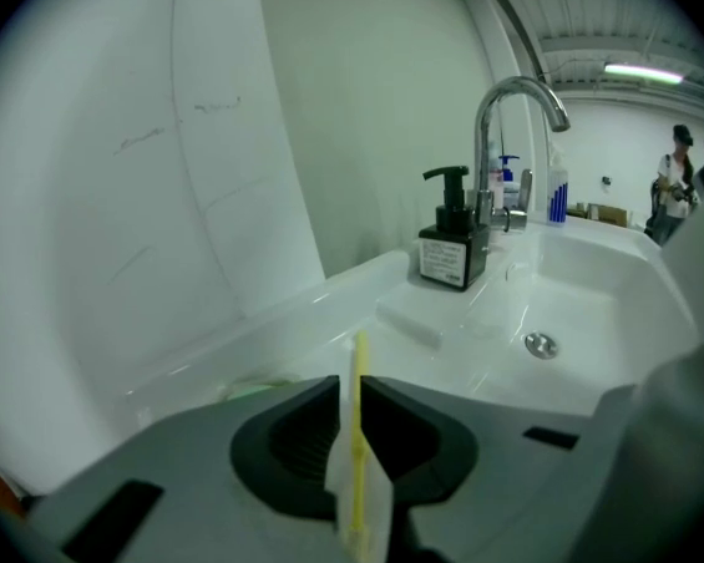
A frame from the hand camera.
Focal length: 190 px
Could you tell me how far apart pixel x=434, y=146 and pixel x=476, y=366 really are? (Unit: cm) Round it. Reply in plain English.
Straight-line distance, pixel x=434, y=146 to pixel x=476, y=366: 66 cm.
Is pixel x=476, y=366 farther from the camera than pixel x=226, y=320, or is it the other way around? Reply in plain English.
Of pixel x=476, y=366 and pixel x=226, y=320, the more distant from the viewpoint is pixel x=226, y=320.
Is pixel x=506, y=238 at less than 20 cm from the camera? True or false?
false
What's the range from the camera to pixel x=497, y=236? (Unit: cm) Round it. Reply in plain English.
From the viewpoint of this photo, pixel x=497, y=236 is 32 cm away.
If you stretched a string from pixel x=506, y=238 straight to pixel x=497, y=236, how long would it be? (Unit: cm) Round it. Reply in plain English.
Straight-line distance, pixel x=506, y=238 to pixel x=497, y=236: 4 cm.
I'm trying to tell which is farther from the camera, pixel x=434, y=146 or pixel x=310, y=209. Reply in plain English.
Of pixel x=434, y=146 and pixel x=310, y=209, the one sitting further away is pixel x=434, y=146.
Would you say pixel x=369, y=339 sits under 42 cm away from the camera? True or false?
true
